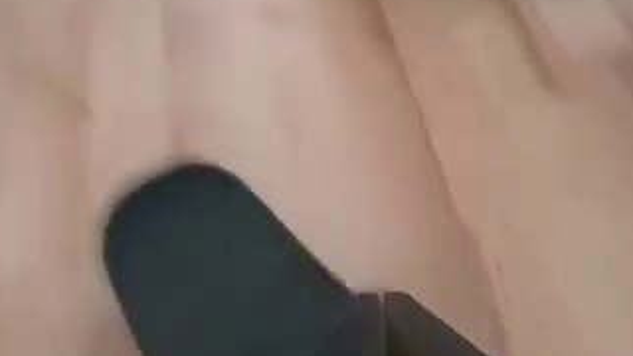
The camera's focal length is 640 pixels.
Quick one: point <307, 321> or point <301, 186>, which is farther out from the camera? point <301, 186>
Estimate how far point <190, 267> lies from point <471, 317> in the physical scene. Use millimeters. 129 millimetres
What distance is point <471, 317> from the camera at in millimeters? 282 millimetres
